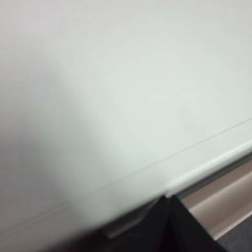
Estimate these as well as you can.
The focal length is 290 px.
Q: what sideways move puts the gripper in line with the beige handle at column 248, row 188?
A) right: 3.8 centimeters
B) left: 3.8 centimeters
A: A
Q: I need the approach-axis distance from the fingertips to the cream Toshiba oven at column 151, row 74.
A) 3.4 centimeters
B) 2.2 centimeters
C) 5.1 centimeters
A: C
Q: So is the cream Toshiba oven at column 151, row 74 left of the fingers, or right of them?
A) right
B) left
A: B
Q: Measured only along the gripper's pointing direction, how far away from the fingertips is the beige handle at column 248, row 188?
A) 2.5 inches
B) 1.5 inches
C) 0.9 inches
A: C
